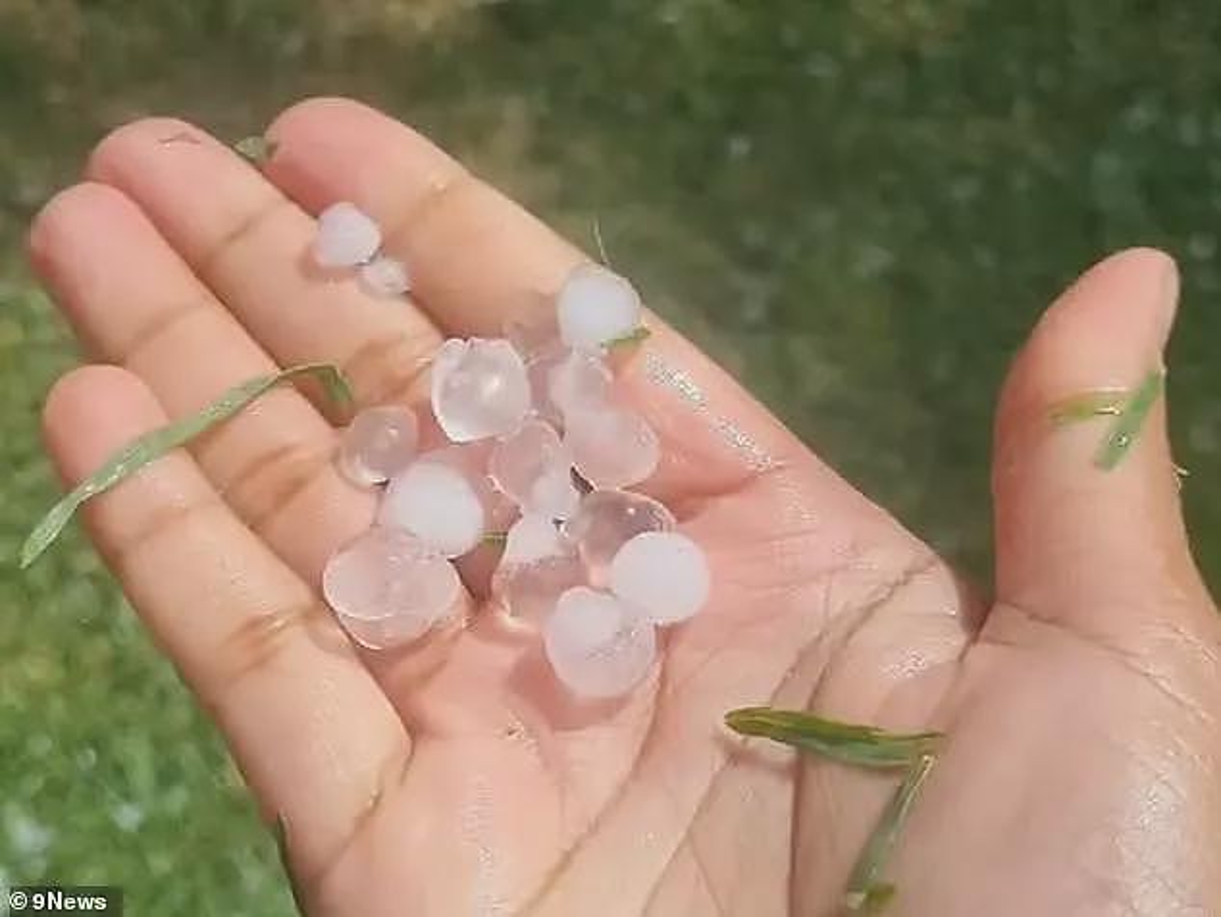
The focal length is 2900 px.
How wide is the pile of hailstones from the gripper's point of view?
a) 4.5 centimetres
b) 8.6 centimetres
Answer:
a
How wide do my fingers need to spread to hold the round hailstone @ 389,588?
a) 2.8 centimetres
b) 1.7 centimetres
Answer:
b
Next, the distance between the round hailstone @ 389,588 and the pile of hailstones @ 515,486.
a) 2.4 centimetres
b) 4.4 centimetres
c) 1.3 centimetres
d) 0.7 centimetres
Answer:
a
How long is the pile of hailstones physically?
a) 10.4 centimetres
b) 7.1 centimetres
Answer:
b
